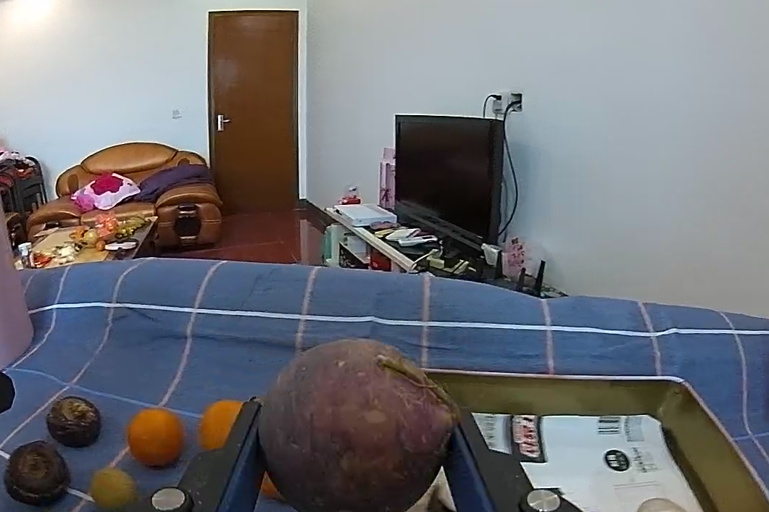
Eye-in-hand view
Question: Seen from the camera, in which direction would pushing the yellow fruit located at [111, 487] sideways never bring it nearer to the purple round fruit located at [356, 428]: left or right?
Answer: left

Question: After a horizontal flip of the picture, which one should I tell a viewer is the leftmost, the purple round fruit located at [356, 428] or the yellow fruit located at [111, 487]?
Answer: the purple round fruit

